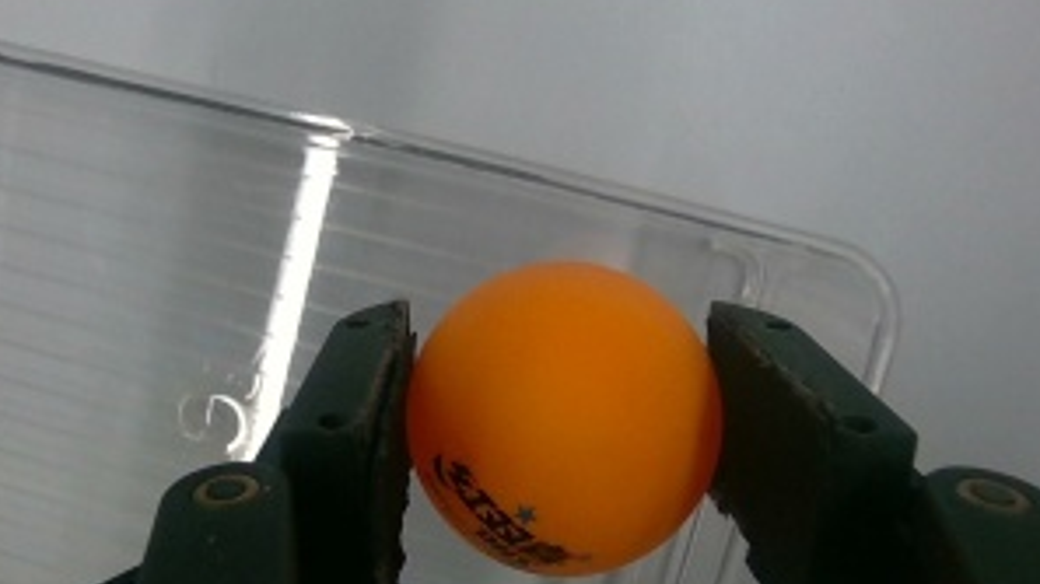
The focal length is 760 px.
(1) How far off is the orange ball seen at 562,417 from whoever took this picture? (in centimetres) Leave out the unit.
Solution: 7.5
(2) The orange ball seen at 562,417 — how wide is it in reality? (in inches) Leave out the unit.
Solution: 1.3
